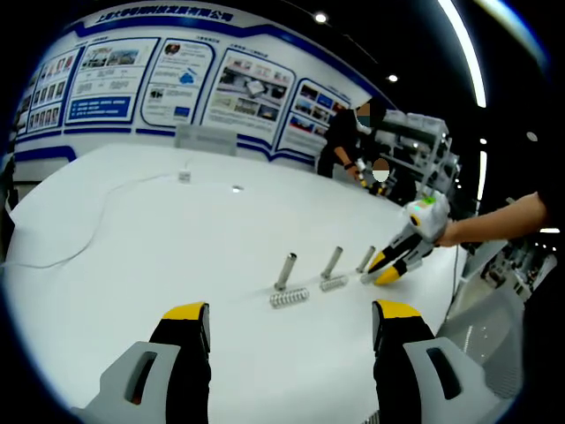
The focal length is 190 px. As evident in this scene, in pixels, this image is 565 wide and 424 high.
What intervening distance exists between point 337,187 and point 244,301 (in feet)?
3.543

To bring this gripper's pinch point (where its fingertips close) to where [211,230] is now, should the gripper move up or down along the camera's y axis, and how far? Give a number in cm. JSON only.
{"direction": "up", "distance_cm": 3.3}

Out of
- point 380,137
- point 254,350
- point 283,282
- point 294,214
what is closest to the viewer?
point 254,350

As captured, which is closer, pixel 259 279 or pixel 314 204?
pixel 259 279

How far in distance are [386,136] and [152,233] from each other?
3527 millimetres

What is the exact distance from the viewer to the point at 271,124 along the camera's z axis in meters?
2.114

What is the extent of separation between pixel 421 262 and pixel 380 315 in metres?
0.267

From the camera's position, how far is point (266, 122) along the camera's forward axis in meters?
2.070

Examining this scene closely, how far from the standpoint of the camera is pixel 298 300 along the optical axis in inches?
9.05

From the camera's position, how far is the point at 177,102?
148.1cm

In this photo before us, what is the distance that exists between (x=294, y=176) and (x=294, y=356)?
959mm

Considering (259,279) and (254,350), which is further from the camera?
(259,279)

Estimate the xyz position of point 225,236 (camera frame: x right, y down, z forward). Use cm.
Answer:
(-10.8, 3.5, 31.1)

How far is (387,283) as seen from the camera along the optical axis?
0.327 m

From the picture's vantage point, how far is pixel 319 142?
251.7 cm

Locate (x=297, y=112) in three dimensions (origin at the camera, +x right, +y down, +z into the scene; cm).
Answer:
(11.8, -134.3, 215.8)

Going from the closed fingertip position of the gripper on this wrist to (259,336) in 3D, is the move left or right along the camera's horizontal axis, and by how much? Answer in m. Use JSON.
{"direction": "left", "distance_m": 0.034}

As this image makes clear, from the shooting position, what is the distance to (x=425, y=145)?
218.3 cm

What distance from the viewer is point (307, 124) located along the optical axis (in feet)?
7.554

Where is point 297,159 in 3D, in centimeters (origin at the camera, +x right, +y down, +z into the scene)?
(13.9, -79.2, 252.1)

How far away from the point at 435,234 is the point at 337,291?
0.201 m

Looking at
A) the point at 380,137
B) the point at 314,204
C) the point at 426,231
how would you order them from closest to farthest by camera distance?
the point at 426,231, the point at 314,204, the point at 380,137

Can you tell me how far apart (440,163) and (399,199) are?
3.539ft

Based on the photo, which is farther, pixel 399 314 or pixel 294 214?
pixel 294 214

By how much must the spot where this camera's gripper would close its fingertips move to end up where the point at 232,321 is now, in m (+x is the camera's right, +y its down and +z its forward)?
(-0.063, 0.054, 0.057)

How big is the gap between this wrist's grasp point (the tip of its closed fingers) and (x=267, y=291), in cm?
12.7

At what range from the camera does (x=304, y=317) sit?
0.206m
